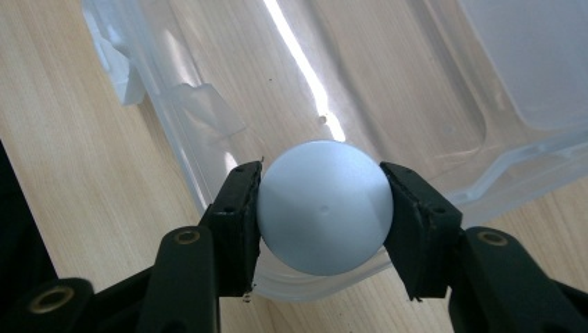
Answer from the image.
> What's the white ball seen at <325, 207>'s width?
About 3.7 centimetres, judging by the image.
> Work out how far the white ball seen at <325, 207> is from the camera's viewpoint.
It's 8.1 centimetres away.
